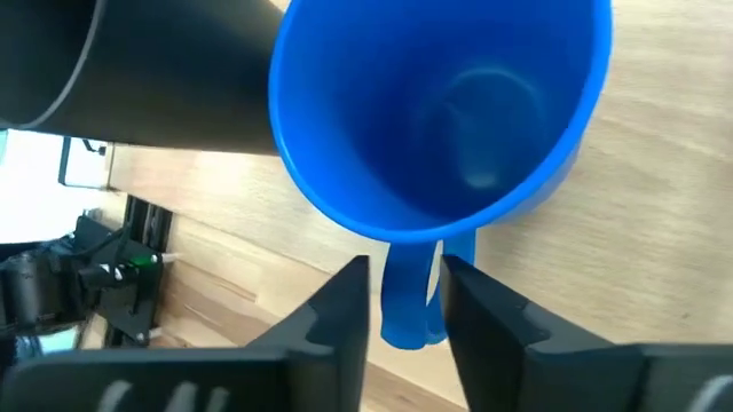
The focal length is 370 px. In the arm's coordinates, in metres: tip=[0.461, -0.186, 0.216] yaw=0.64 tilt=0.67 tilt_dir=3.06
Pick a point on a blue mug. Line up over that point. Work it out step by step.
Blue mug: pixel (447, 104)
Where the gripper would land: (408, 269)
Error right in the image ≈ -0.003 m
Error up in the image ≈ 0.065 m
Image right, in the arm's axes = (cos(yaw), sin(yaw)) = (cos(0.64), sin(0.64)) = (0.802, 0.597)
Image up, in the arm's axes = (-sin(yaw), cos(yaw)) = (-0.597, 0.802)
Move = error right × image right + error up × image up = -0.003 × (0.802, 0.597) + 0.065 × (-0.597, 0.802) = (-0.041, 0.050) m
New position = tip + move = (0.461, -0.186) + (-0.041, 0.050) = (0.420, -0.136) m
Length of the move = √((-0.041)² + 0.050²) = 0.065 m
Lined up before the move (within 0.02 m)? 0.065 ≥ 0.02, so no
